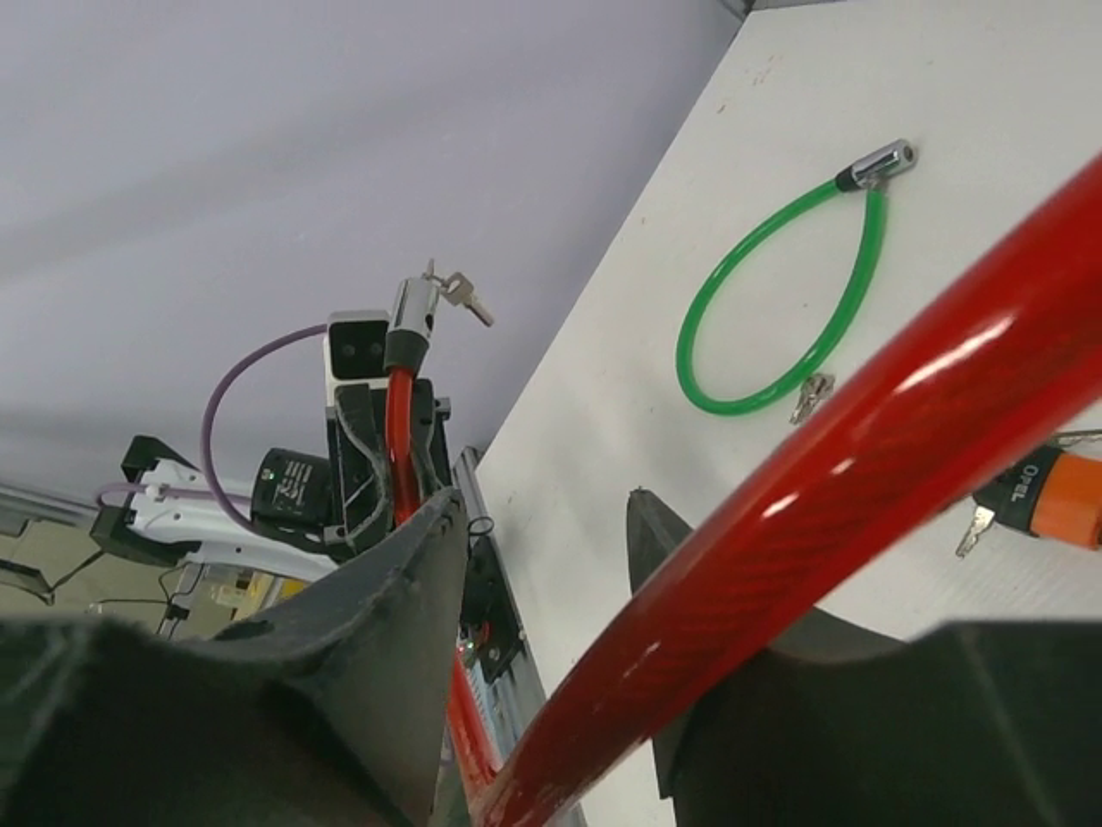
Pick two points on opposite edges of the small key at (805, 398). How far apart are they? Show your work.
Physical size ≈ 3.9 cm
Edge pixels: (792, 412), (830, 374)
Size in pixels = √((830 - 792)² + (412 - 374)²) = 54 px
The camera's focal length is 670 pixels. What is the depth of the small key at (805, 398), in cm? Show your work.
Depth = focal length × physical size / size in pixels = 670 × 3.9 / 54 = 48.4 cm
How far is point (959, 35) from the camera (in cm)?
50.6
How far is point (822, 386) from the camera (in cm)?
49.6
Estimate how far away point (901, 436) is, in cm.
5.4
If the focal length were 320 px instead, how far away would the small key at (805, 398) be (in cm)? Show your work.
Depth = focal length × physical size / size in pixels = 320 × 3.9 / 54 = 23.1 cm
